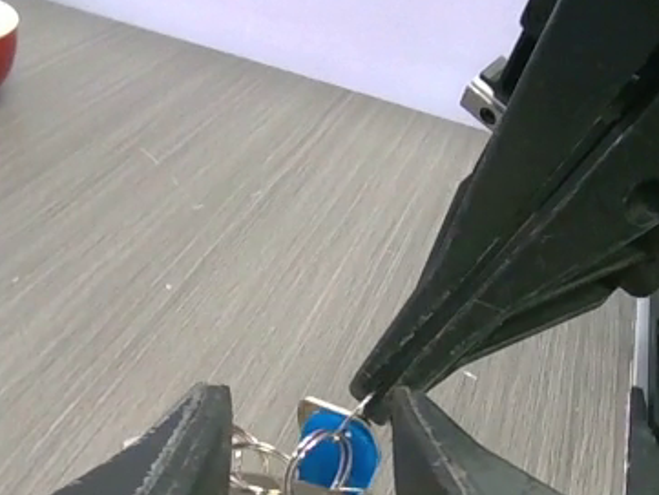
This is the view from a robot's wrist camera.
pixel x=575, y=209/pixel x=632, y=284 farther from lens: pixel x=632, y=284
lens-to-pixel x=159, y=464 distance (inches): 3.8
distance camera to pixel x=214, y=470 (inches): 4.9
pixel x=139, y=450 to pixel x=632, y=284 straight line (inches): 5.5
distance camera to pixel x=139, y=450 (inches): 4.1
est. distance pixel x=50, y=200 to pixel x=214, y=470 (inches): 16.8
